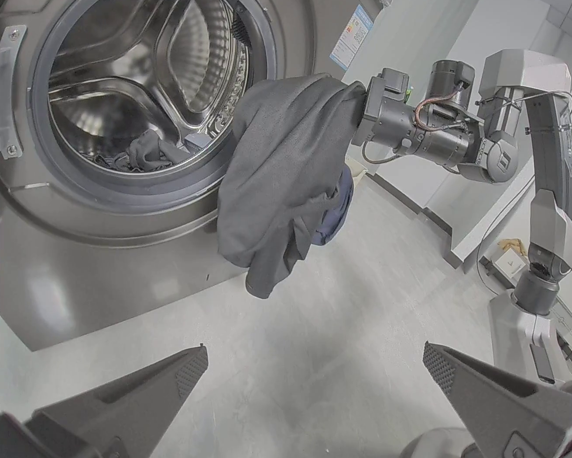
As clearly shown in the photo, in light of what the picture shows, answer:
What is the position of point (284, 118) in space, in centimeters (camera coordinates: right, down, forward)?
(-0.4, -11.4, 22.2)

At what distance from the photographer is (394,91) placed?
0.211 meters

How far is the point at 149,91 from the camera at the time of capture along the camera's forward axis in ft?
1.424

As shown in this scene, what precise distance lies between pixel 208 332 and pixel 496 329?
2.049 ft

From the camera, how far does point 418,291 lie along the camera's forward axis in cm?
103.1

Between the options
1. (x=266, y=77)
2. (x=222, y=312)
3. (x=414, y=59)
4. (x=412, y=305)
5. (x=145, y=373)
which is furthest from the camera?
(x=414, y=59)

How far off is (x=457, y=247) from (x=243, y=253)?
6.131 feet

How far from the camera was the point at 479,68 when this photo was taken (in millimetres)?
1461

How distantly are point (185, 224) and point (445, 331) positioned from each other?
1.160m

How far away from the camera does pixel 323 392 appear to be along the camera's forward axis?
0.486m

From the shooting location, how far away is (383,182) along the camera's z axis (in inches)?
96.92

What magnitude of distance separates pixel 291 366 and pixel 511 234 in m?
2.551

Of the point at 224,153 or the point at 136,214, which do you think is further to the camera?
the point at 224,153

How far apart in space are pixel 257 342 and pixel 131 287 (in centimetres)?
32.2

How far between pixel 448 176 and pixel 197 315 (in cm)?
262.3

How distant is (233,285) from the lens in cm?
65.2

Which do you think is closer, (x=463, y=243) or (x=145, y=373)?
(x=145, y=373)

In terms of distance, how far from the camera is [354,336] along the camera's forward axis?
66.7cm

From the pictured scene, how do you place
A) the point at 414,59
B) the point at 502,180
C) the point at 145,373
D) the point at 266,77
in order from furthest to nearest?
the point at 414,59 → the point at 266,77 → the point at 502,180 → the point at 145,373

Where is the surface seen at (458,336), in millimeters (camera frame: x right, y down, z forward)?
(843, 540, 857)

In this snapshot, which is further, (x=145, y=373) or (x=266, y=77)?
(x=266, y=77)

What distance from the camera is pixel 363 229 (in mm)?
1316

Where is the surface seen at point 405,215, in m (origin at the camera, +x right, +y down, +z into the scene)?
(1.147, -0.137, 2.006)
